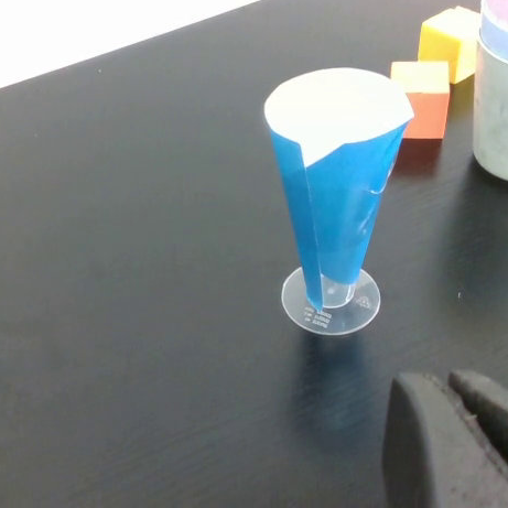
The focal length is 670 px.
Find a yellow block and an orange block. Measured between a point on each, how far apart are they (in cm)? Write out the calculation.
Yellow block: at (451, 33), depth ≈ 47.0 cm
Orange block: at (423, 80), depth ≈ 44.0 cm
Offset in the image plane ≈ 5.0 cm
Depth offset = 47.0 − 44.0 = 3.0 cm
Straight-line distance = √(offset in the image plane² + depth offset²) = √(5.0² + 3.0²) = 5.8 cm
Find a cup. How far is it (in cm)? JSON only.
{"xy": [338, 121], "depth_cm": 27.7}
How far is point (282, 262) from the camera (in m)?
0.409
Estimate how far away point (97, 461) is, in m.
0.331
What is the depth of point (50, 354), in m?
0.384
